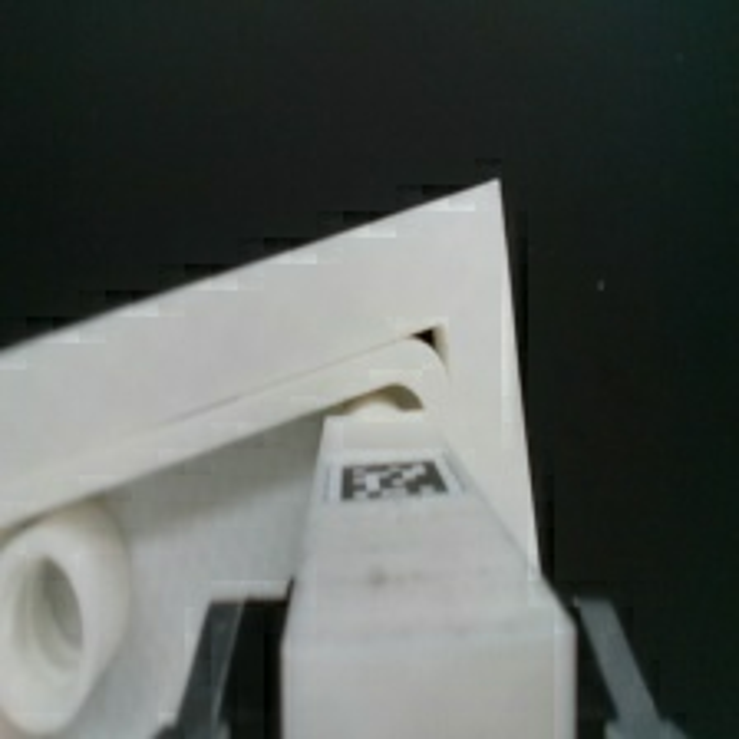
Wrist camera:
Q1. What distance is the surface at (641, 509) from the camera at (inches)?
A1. Depth: 7.5 inches.

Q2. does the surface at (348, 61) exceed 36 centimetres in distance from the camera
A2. No.

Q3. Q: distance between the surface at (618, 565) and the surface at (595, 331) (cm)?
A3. They're about 5.0 centimetres apart.

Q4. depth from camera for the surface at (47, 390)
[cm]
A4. Around 15.2 centimetres.

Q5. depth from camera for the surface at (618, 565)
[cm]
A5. Its depth is about 19.1 centimetres.

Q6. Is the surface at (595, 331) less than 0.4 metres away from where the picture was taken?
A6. Yes.

